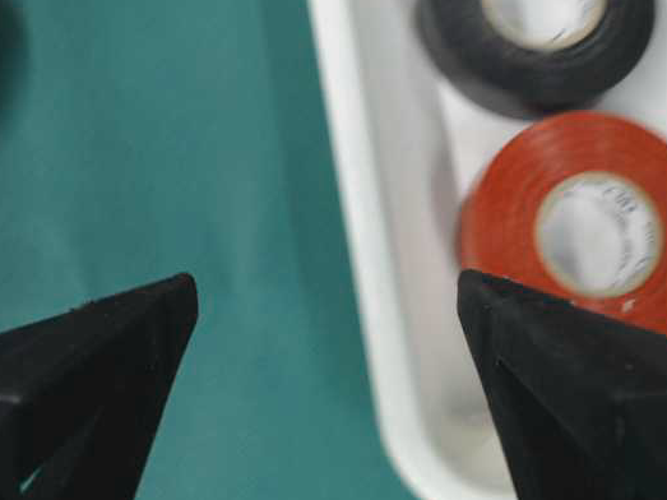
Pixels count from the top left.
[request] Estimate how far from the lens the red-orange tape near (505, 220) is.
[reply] Around 24 cm
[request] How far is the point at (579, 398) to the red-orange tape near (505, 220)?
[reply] Around 15 cm
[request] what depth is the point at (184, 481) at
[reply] Around 24 cm
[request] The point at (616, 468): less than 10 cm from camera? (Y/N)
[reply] Y
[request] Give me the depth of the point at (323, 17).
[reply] Around 22 cm
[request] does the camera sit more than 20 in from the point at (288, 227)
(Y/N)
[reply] N
